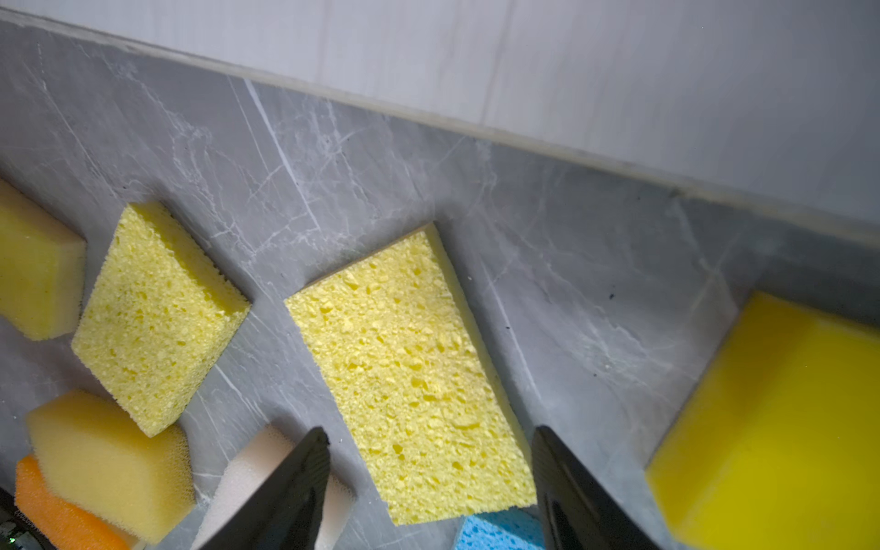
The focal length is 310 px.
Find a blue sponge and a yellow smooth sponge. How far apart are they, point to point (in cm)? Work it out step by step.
Blue sponge: at (505, 530), depth ≈ 15.0 cm
Yellow smooth sponge: at (383, 317), depth ≈ 13.4 cm
Offset in the image plane ≈ 11.4 cm
Depth offset = 15.0 - 13.4 = 1.6 cm
Straight-line distance = √(offset in the image plane² + depth offset²) = √(11.4² + 1.6²) = 11.5 cm
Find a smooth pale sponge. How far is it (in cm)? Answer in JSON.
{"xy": [120, 472], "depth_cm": 19.9}
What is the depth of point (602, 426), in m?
0.14
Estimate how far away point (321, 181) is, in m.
0.14
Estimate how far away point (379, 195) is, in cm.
13.7
